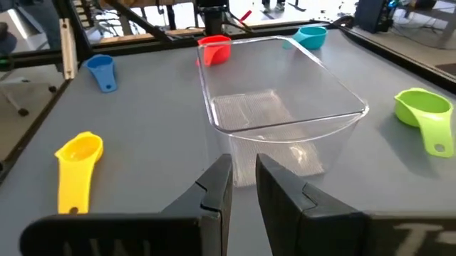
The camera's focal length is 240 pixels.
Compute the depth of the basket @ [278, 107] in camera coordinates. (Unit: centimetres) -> 41
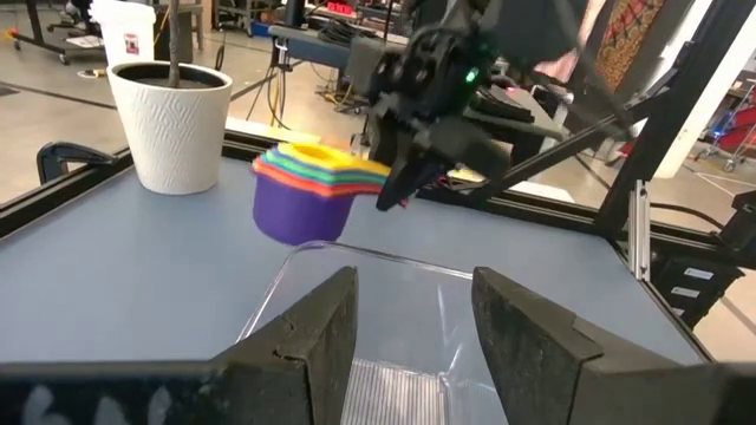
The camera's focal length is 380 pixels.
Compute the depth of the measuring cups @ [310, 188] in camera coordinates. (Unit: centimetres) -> 29
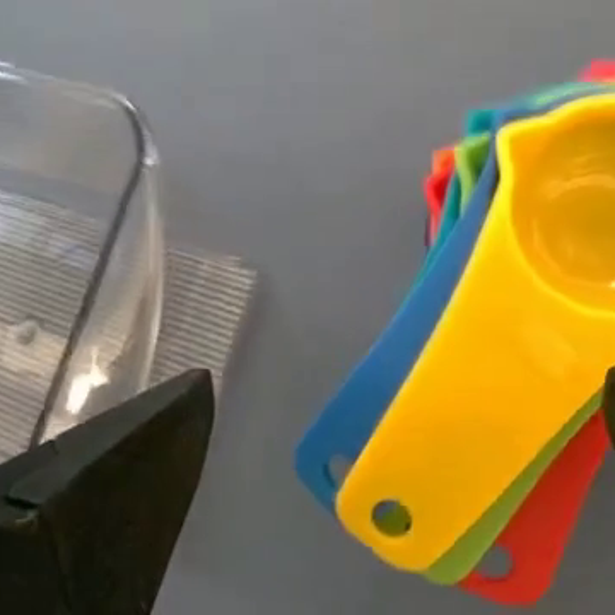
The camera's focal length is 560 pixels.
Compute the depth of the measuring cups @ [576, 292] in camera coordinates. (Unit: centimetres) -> 13
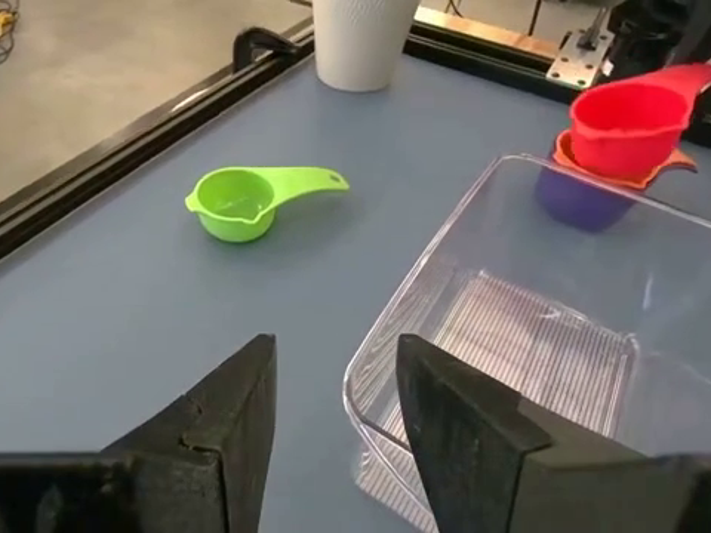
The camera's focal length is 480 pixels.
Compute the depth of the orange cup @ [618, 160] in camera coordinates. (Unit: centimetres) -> 35
